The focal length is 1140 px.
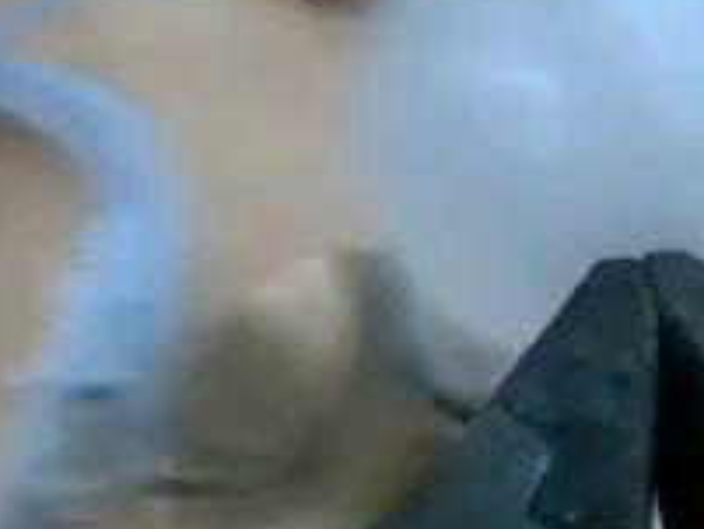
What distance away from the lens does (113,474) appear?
227 millimetres

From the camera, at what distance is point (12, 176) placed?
10.18 inches

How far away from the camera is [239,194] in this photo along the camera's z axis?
0.261 m

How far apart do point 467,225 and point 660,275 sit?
0.106ft

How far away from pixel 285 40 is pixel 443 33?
0.528 feet

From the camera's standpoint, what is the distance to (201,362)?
9.45 inches

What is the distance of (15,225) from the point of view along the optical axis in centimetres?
25.3

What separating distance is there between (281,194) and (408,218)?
13.3 cm

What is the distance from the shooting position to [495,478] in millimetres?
67

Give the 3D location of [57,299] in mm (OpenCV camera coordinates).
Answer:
(-58, 6, 245)

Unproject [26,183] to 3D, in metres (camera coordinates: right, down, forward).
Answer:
(-0.068, -0.018, 0.258)

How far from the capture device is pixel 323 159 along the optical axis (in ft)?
0.878

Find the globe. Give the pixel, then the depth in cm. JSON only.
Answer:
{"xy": [618, 82], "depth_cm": 11.8}

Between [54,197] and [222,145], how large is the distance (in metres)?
0.037

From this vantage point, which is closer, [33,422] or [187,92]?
[33,422]

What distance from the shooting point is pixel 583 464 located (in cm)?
6.7

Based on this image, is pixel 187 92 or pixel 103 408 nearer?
pixel 103 408
